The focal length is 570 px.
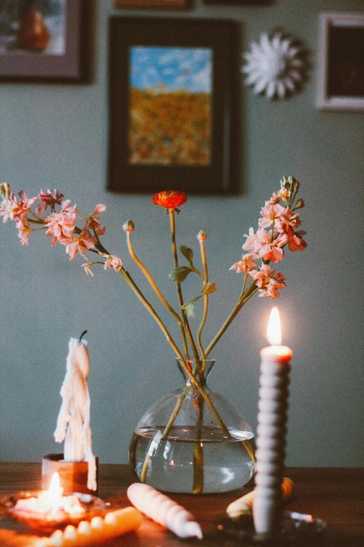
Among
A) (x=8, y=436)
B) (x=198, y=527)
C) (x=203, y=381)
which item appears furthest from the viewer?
(x=8, y=436)

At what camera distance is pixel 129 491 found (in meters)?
0.84

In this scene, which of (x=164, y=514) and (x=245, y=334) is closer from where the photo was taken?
(x=164, y=514)

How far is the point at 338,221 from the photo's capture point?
4.65 ft

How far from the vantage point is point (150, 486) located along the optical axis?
0.84 meters

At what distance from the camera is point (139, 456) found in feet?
2.96

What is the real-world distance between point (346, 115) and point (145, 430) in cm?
95

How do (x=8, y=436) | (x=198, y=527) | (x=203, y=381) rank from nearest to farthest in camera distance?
(x=198, y=527) < (x=203, y=381) < (x=8, y=436)

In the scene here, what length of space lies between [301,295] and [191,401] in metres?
0.60

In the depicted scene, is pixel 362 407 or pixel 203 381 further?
pixel 362 407

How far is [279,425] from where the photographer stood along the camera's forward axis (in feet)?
2.05

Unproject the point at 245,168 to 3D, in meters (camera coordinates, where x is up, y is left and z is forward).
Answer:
(0.26, -0.16, 1.41)

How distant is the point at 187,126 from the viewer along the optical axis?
1.40 metres

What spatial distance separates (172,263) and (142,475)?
62cm

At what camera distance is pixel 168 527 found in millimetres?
746

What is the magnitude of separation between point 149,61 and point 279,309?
680 mm

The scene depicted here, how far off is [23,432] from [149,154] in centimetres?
74

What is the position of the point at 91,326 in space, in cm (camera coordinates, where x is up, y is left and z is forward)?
(-13, 22, 139)

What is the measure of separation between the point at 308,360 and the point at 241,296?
0.56m

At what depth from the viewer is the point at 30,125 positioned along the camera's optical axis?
1406 mm

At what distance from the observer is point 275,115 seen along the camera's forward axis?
1415 mm

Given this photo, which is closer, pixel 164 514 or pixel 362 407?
pixel 164 514

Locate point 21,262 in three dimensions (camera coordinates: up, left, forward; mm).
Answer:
(27, 390, 1393)
